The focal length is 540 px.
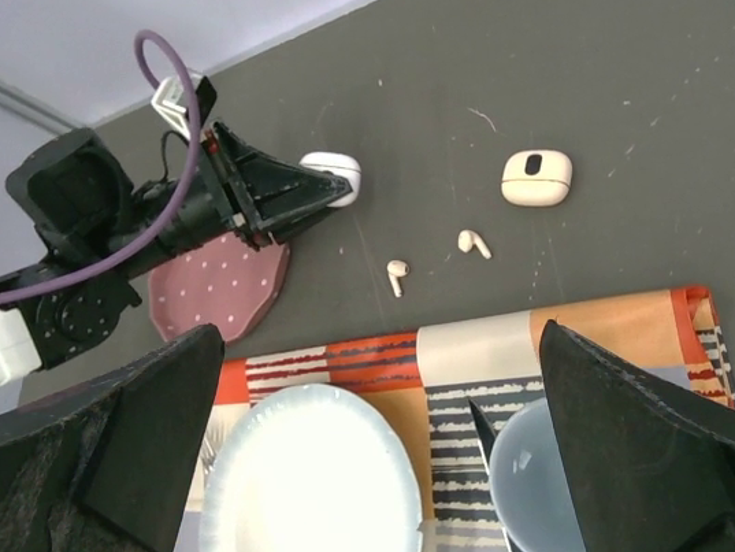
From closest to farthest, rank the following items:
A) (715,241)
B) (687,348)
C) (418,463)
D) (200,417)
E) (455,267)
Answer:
(200,417) → (687,348) → (715,241) → (418,463) → (455,267)

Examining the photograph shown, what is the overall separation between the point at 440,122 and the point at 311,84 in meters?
0.193

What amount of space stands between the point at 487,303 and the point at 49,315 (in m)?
0.322

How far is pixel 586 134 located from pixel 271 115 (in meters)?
0.371

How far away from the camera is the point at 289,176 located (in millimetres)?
437

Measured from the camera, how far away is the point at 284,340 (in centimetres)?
52.3

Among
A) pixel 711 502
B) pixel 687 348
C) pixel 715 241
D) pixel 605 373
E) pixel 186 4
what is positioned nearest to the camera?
pixel 711 502

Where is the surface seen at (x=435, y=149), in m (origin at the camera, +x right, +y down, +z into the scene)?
(0.064, -0.117, 0.495)

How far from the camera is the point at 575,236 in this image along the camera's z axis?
1.316 ft

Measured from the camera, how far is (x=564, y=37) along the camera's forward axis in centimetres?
45.8

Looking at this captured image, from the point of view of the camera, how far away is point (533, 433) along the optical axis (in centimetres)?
29.8

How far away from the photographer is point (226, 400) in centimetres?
52.7

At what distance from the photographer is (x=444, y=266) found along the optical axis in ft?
1.490

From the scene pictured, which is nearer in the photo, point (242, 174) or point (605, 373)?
point (605, 373)

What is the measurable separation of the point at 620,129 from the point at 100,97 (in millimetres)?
771

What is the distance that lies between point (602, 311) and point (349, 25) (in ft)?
1.470

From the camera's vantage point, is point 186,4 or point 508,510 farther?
point 186,4

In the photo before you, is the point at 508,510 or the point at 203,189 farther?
the point at 203,189

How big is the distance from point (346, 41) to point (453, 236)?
0.294 meters

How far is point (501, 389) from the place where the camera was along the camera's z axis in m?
0.389

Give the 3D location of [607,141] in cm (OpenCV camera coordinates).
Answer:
(18.8, -10.6, 40.9)

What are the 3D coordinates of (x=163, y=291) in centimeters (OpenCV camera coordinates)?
(-23.2, 1.7, 62.1)

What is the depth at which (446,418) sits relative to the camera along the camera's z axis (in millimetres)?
407
